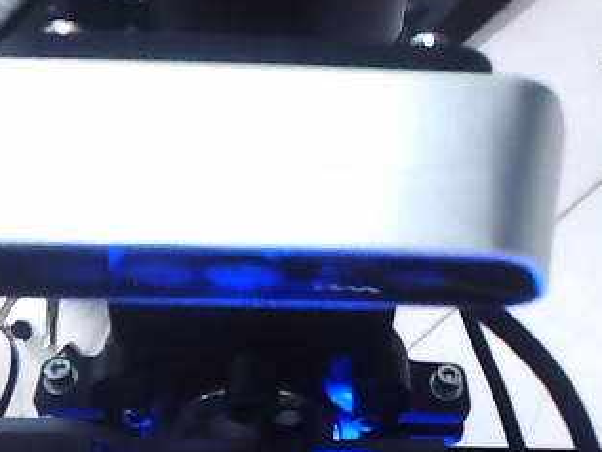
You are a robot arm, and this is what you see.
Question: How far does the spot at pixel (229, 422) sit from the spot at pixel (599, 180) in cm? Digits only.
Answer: 32.3

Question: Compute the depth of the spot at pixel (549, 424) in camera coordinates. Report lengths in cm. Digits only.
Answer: 34.4

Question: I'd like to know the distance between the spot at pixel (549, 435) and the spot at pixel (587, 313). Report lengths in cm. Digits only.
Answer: 6.0

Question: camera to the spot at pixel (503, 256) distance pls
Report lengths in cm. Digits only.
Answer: 9.4

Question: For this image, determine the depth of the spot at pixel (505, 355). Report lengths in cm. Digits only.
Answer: 38.1

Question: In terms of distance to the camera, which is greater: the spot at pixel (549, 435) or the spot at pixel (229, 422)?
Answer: spot at pixel (549, 435)

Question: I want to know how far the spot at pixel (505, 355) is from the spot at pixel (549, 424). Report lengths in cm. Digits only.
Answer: 4.4

